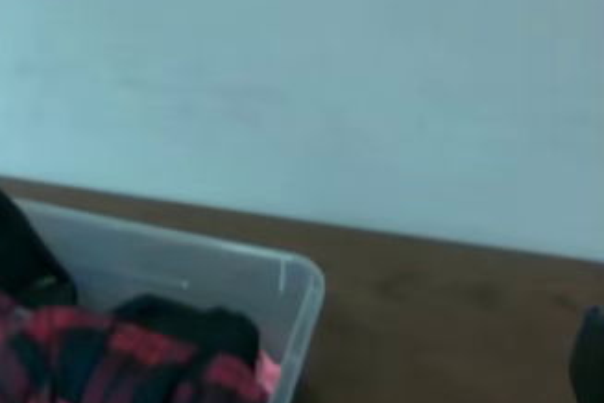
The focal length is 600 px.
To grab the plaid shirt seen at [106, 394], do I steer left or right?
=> Should be left.
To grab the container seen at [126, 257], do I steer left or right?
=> Should be left.
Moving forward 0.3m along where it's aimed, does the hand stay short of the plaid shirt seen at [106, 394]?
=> no
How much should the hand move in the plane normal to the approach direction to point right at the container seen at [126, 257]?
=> Move 10.9cm left and 18.9cm down.
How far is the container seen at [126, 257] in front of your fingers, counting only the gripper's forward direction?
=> The container seen at [126, 257] is 28.1cm ahead.
